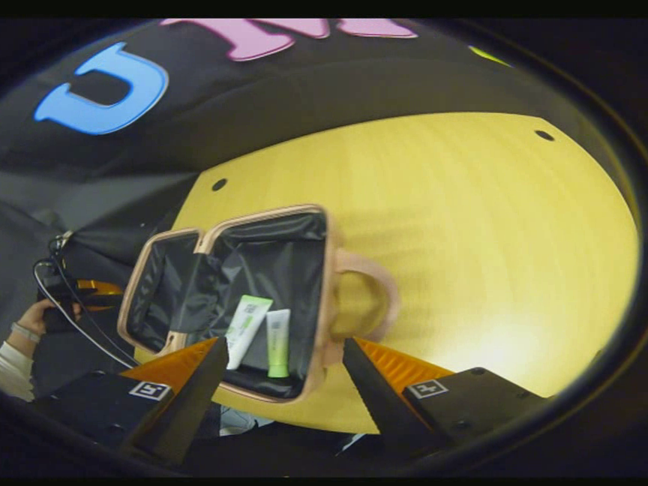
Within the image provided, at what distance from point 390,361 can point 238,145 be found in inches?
25.03

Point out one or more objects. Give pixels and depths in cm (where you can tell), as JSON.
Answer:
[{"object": "suitcase", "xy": [322, 294], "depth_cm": 22.6}, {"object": "yellow table", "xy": [472, 241]}]

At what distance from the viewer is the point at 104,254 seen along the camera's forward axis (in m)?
0.452

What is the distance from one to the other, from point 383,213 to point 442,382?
0.298 meters

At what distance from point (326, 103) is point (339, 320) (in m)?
0.509

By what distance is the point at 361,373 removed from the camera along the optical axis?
107mm

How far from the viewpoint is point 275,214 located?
325 millimetres

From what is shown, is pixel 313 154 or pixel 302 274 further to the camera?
pixel 313 154

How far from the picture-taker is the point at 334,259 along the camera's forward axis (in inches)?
10.19

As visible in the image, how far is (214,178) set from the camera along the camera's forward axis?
1.933 feet

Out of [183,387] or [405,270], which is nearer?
[183,387]

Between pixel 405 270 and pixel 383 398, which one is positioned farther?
pixel 405 270

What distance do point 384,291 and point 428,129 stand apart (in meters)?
0.453

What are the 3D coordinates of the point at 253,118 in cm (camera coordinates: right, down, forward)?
(-14.9, -35.4, 45.3)

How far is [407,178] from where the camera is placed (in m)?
0.363

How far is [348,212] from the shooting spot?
0.358 metres

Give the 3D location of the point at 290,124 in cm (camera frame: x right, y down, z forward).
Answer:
(-6.5, -34.6, 49.7)

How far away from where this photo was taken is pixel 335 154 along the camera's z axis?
0.455 m
